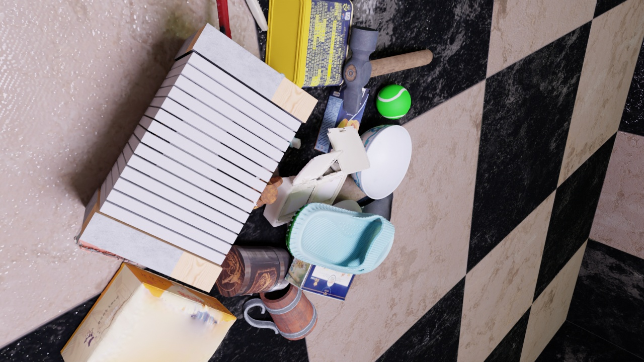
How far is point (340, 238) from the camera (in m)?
0.71
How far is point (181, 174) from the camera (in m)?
0.47
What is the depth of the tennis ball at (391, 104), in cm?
87.4
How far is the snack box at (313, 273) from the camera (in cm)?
80.5
